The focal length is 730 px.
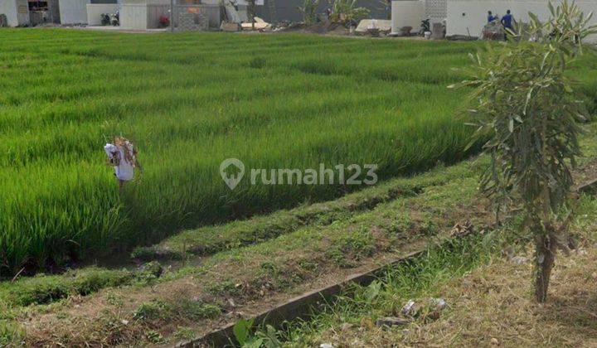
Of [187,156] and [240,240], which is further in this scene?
[187,156]

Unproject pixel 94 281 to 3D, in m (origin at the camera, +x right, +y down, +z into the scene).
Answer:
(-1.04, 0.54, 3.71)

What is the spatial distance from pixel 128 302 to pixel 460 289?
5.15ft

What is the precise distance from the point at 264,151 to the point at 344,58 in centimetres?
855

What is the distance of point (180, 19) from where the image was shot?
104 ft

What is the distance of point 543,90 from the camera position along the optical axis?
3090 millimetres

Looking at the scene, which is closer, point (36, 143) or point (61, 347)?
point (61, 347)

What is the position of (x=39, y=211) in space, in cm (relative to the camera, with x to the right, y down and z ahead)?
(-148, 22, 418)

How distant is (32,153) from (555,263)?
409 cm

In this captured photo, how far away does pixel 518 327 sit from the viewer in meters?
3.10

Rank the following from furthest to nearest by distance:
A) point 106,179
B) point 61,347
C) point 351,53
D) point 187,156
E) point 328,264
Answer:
point 351,53, point 187,156, point 106,179, point 328,264, point 61,347

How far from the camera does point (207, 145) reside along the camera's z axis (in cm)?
610

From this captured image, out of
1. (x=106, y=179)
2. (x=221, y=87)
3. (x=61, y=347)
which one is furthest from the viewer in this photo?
(x=221, y=87)

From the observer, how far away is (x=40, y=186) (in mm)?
4508

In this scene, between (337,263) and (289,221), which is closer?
(337,263)

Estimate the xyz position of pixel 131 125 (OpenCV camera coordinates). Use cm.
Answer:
(-162, -47, 710)

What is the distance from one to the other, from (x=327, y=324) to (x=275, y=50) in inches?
534

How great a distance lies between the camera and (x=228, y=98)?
9.11 metres

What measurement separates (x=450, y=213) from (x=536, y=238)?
1.53m

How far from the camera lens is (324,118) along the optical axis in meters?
7.39

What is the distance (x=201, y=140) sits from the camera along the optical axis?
637 centimetres

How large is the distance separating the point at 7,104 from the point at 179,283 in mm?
6055

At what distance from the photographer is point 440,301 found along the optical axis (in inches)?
134
